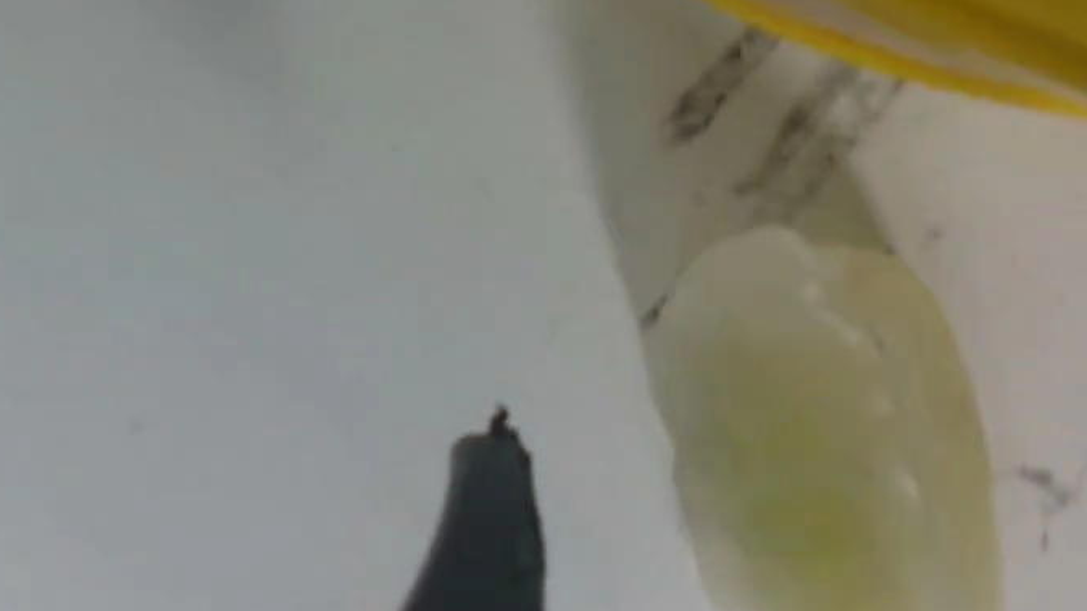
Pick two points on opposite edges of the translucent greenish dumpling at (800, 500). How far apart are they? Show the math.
Physical size ≈ 3.3 cm
Opposite edges: (687, 527), (985, 457)
Apparent size = √((985 − 687)² + (527 − 457)²) = 306 px
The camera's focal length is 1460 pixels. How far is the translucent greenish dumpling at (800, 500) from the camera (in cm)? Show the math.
Distance = focal length × physical size / apparent size = 1460 × 3.3 / 306 = 15.7 cm
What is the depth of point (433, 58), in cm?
16.4
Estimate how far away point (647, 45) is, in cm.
16.4
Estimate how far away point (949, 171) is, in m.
0.17
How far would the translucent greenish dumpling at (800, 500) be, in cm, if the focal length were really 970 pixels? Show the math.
Distance = focal length × physical size / apparent size = 970 × 3.3 / 306 = 10.5 cm
